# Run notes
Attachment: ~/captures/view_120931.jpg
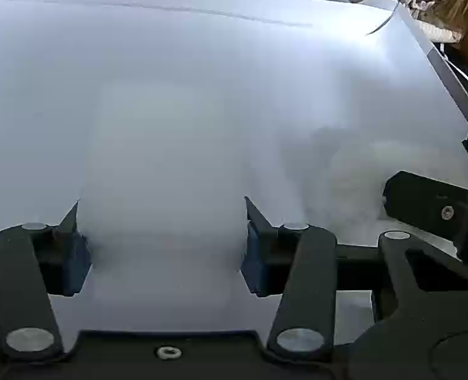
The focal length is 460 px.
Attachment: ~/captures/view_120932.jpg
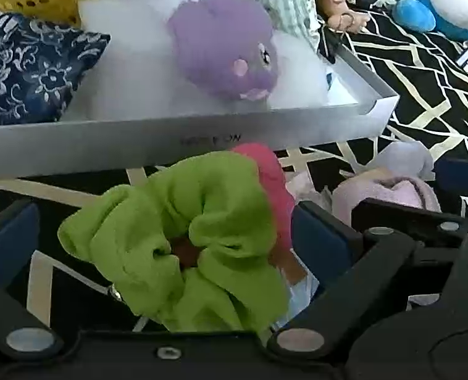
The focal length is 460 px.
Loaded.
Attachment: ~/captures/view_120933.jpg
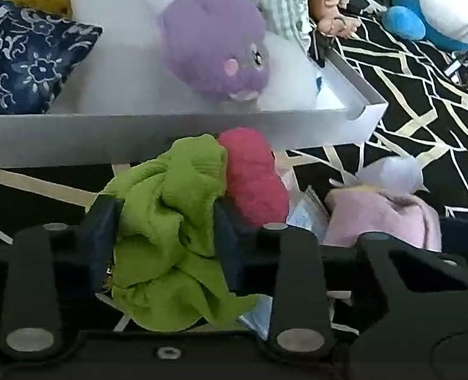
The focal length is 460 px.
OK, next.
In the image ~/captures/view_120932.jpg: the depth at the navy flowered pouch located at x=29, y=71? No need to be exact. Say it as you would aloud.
Twenty centimetres
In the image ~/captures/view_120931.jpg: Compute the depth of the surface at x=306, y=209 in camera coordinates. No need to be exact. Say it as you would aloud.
Twenty-one centimetres
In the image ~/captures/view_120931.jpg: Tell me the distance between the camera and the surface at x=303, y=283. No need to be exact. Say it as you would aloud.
Eight centimetres
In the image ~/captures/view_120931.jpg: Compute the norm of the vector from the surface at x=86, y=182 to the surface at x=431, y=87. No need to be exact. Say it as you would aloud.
Twenty-two centimetres
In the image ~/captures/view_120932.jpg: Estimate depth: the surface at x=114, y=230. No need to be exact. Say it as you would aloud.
Fifteen centimetres
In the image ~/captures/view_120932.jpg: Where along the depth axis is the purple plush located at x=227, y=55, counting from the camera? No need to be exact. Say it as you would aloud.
Twenty-four centimetres
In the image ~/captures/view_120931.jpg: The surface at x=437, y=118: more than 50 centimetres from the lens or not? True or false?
False
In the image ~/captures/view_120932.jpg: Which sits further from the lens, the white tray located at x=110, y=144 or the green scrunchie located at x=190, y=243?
The white tray
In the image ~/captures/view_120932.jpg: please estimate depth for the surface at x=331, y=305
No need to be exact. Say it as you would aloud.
Eight centimetres
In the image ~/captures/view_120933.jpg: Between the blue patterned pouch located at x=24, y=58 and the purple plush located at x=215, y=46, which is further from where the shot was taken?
The purple plush
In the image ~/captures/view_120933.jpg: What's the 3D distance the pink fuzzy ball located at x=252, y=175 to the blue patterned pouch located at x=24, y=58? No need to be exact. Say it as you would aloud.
Twelve centimetres
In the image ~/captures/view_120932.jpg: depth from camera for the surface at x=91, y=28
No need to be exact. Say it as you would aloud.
Twenty-four centimetres
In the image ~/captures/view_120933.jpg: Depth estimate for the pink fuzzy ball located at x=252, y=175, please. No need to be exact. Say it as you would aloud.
Eighteen centimetres
